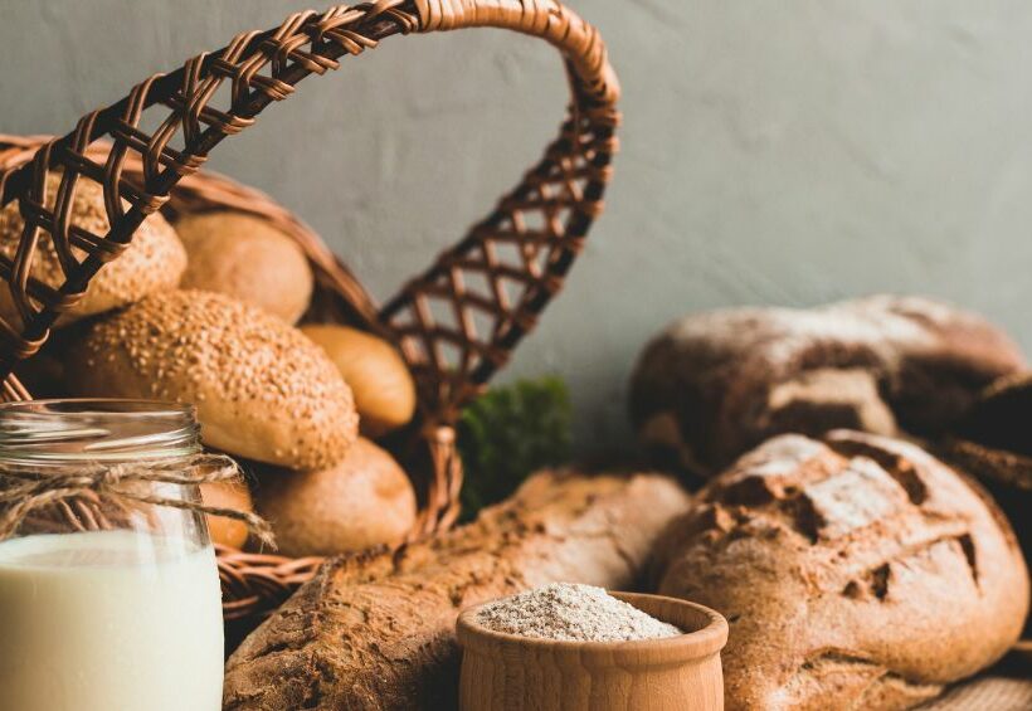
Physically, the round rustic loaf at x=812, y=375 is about 239 millimetres in length.
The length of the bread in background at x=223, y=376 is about 126 millimetres.
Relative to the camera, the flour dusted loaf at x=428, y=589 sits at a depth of 677 millimetres.
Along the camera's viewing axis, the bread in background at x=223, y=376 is 685 millimetres out.
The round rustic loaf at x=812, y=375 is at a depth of 939 millimetres.
